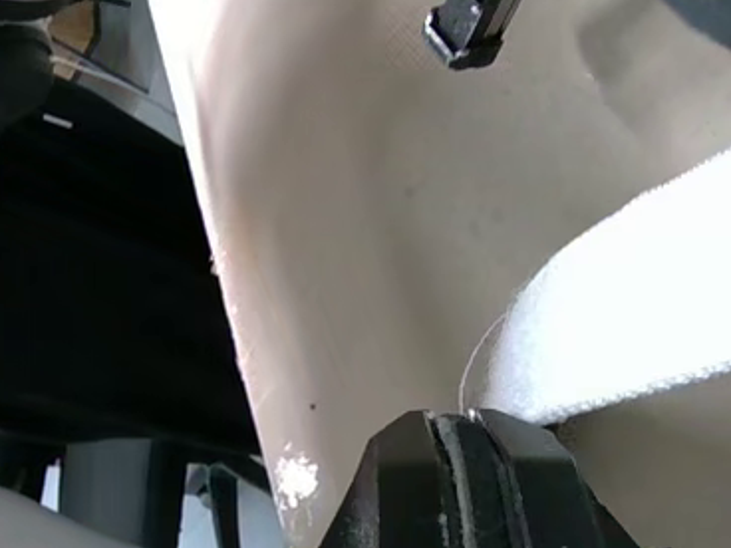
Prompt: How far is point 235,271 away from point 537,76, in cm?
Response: About 11.4 cm apart.

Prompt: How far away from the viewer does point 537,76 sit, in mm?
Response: Roughly 152 mm.

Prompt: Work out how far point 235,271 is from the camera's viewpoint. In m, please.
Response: It's about 0.234 m away.

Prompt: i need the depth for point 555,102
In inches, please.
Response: I'd say 5.8 in.

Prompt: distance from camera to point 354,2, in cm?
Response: Estimated at 21.3 cm.

